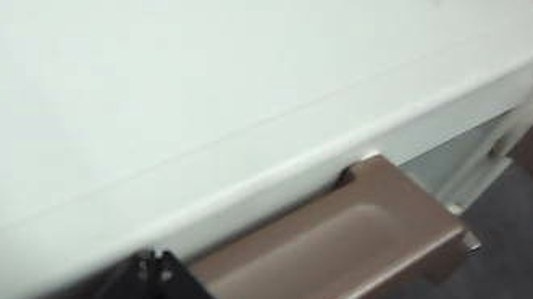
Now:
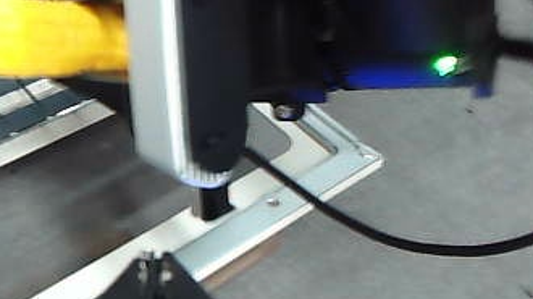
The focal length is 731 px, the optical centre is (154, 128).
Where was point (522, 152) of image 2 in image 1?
out of view
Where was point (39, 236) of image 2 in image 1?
out of view
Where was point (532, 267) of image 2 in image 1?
out of view
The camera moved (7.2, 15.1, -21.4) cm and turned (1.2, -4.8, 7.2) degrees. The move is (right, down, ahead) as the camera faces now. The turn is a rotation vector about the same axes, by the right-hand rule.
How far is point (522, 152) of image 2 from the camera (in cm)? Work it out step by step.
Same point in image 1: out of view, so can't triangulate
Depth ≈ 53.1 cm
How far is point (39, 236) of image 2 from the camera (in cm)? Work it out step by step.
Same point in image 1: out of view, so can't triangulate
Depth ≈ 44.6 cm
